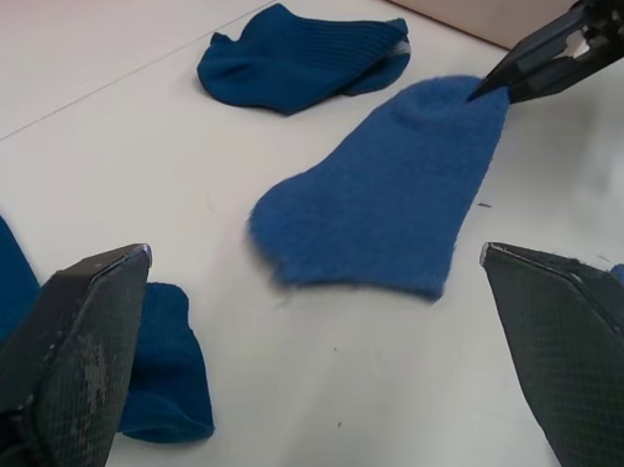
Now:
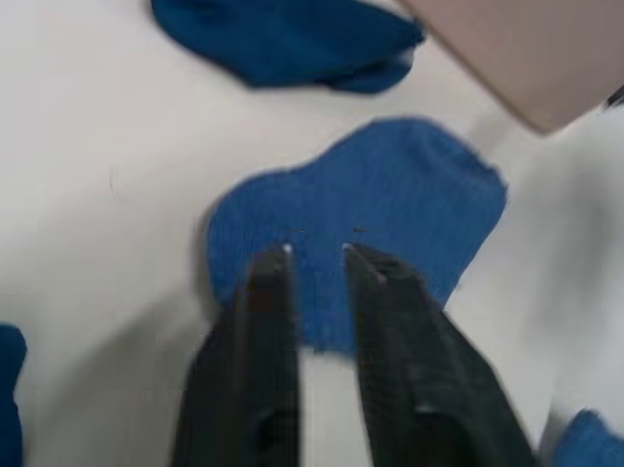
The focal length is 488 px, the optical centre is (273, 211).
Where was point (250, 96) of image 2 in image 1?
[286, 121]
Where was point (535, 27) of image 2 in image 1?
out of view
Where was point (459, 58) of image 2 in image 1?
[460, 31]
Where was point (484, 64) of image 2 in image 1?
[482, 27]
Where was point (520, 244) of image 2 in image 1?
[544, 161]
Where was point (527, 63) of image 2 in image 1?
[516, 13]
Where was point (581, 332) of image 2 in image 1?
[617, 215]
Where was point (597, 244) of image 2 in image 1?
out of view
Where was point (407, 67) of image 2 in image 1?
[406, 55]
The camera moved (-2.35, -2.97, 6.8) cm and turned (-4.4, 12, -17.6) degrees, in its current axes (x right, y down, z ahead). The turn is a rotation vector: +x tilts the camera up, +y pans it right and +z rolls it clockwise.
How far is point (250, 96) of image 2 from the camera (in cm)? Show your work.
Match in image 1: (286, 121)
Lens distortion: small
Without the rotation = (286, 121) rotated by (4.4, -12, 17.6) degrees = (217, 73)
Shift in x = 217 − 250 = -33 px
Pixels from centre = 217 − 273 = -56 px
Depth = (focal length × move right − pixels from centre × move ahead) / shift = (488 × (-2.35) − (-56) × 6.8) / (-33) = (-1146.8 − (-380.8)) / (-33) = -766 / (-33) = 23.2 cm
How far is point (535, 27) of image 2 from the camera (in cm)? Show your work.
Match in image 1: out of view, so can't triangulate
Depth by eye ≈ 32.0 cm
